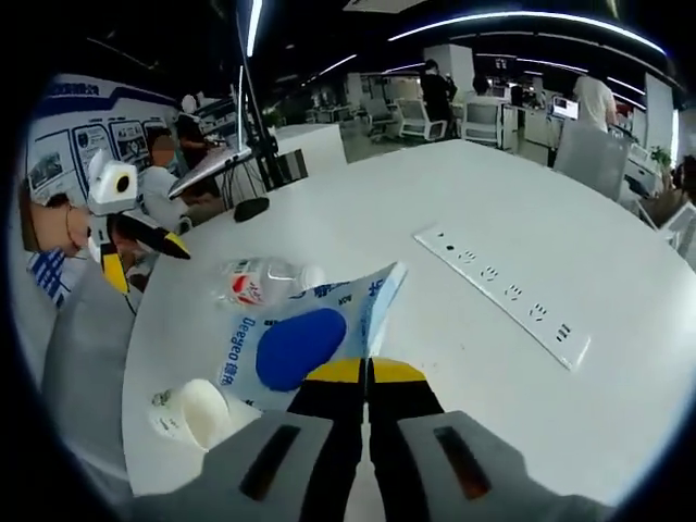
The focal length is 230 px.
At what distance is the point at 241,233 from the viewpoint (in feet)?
1.537

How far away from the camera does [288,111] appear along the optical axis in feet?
13.906

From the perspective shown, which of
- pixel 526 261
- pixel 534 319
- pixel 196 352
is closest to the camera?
pixel 534 319

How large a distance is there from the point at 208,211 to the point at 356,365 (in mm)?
1687

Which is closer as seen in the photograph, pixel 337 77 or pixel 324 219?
pixel 324 219

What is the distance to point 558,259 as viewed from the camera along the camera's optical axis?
0.253 m

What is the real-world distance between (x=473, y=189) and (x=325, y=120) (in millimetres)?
5180

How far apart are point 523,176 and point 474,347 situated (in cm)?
53.8

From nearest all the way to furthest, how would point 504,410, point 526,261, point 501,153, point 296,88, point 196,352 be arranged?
point 504,410 < point 196,352 < point 526,261 < point 501,153 < point 296,88

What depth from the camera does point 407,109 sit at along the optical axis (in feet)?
8.577

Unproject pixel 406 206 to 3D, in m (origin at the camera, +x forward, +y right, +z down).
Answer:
(0.436, 0.088, -0.091)

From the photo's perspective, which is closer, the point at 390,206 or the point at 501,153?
the point at 390,206

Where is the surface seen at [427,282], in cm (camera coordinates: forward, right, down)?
(27.8, 8.4, 3.7)

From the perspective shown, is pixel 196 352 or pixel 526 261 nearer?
pixel 196 352

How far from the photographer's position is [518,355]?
0.175 metres

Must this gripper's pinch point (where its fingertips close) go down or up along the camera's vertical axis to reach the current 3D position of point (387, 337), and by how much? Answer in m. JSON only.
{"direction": "down", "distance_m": 0.033}

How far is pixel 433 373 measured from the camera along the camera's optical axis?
18.7 cm

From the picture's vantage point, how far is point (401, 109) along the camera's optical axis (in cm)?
269.4

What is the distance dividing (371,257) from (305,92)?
17.709 ft

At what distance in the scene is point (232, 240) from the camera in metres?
0.449

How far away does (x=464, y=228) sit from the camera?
0.349 meters

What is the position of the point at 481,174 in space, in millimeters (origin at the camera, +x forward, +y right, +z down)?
(521, 317, -206)

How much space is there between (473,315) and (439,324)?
0.041 meters

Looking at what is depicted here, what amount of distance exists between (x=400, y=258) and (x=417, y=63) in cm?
583.1

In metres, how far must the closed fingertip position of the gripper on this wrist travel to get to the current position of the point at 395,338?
0.106

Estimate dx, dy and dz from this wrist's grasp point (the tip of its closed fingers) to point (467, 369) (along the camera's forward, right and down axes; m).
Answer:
(0.053, 0.089, 0.055)

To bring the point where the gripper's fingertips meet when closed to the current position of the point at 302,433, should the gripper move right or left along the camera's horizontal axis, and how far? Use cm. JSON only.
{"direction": "left", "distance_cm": 2.8}
